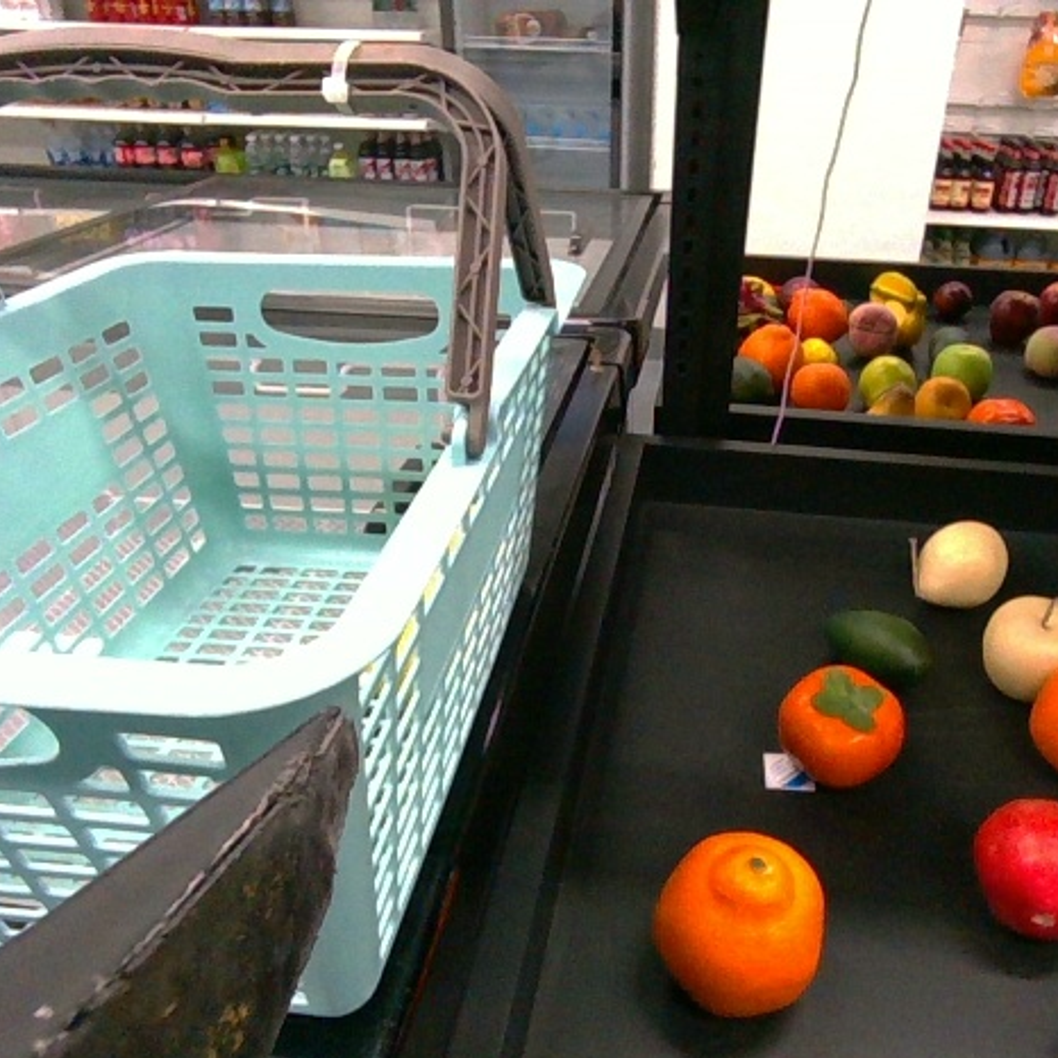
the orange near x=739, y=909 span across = 88 mm
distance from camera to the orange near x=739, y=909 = 456 mm
